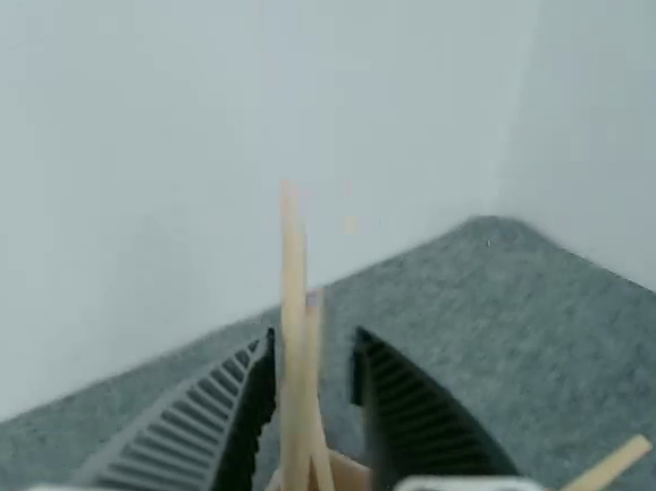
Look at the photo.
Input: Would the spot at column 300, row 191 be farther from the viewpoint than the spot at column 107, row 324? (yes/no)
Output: Yes.
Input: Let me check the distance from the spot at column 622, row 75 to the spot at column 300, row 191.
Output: 0.341m.
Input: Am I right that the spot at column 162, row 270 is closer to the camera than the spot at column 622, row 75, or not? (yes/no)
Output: Yes.
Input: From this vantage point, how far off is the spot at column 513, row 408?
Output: 0.393m.
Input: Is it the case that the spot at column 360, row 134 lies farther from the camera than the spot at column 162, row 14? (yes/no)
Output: Yes.
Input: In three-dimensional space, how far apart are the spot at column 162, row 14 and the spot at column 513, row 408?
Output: 0.369m.
